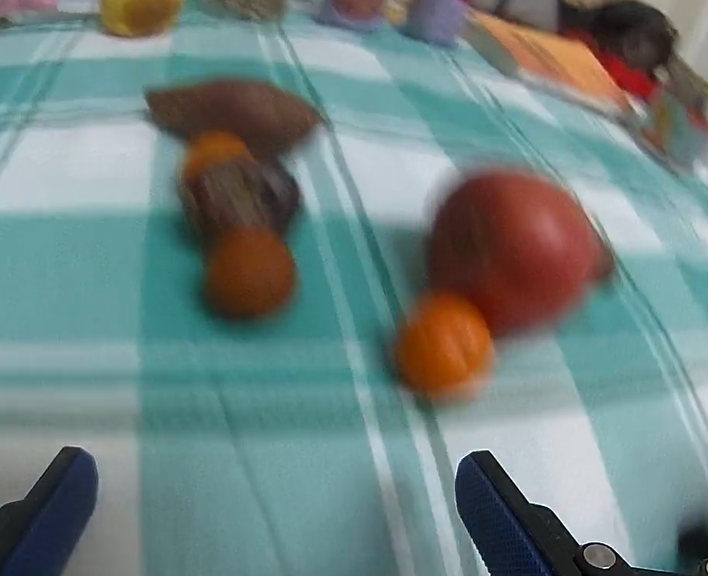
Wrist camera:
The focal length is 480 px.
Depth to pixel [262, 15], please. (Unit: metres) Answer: Pixel [262, 15] sits 0.392 m from the camera.
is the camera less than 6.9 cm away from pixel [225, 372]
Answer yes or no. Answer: No.
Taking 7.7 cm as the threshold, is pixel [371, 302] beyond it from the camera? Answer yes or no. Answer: Yes.
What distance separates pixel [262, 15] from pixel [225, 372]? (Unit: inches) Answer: Measured point to point, pixel [262, 15] and pixel [225, 372] are 14.8 in apart.
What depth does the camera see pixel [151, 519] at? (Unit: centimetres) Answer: Relative to the camera, pixel [151, 519] sits at a depth of 10.9 cm.
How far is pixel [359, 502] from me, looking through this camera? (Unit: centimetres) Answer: Along the camera's viewing axis, pixel [359, 502] is 13.1 cm out.
